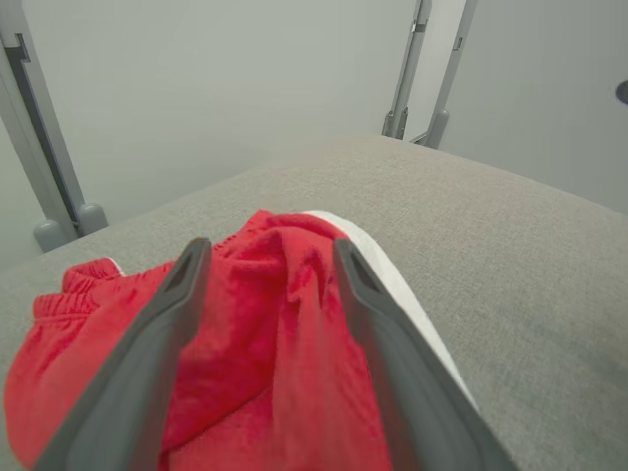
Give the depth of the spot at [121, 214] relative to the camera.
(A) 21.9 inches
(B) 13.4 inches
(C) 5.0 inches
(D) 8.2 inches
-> (A) 21.9 inches
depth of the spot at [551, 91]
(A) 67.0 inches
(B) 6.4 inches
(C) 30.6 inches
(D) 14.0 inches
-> (C) 30.6 inches
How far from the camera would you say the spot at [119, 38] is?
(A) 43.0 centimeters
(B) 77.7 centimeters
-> (A) 43.0 centimeters
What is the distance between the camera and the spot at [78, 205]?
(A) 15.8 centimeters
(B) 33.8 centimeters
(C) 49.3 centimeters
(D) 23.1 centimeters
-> (C) 49.3 centimeters
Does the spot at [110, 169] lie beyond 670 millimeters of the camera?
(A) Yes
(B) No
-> (B) No
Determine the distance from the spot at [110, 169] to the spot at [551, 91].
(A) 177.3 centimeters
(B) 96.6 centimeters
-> (B) 96.6 centimeters
